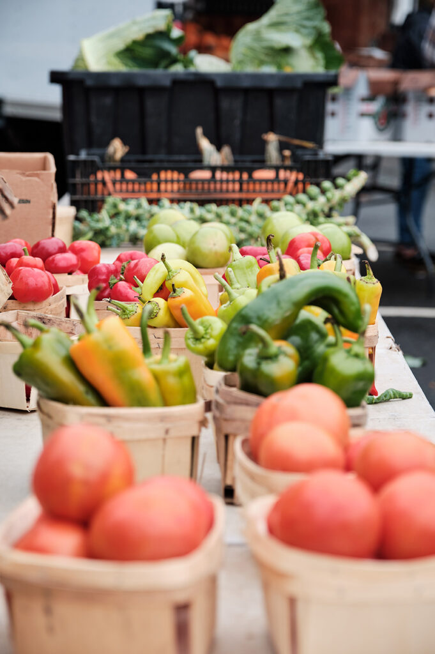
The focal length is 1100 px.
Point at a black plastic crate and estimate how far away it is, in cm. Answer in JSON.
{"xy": [188, 108], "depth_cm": 268.0}
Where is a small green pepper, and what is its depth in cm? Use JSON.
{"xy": [347, 369], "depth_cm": 104.4}
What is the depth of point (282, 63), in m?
3.312
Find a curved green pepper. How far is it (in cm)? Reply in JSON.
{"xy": [289, 309], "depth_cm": 109.2}
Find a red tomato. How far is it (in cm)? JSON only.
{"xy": [150, 523], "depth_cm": 82.3}
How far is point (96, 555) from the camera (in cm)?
83.6
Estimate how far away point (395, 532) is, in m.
0.841
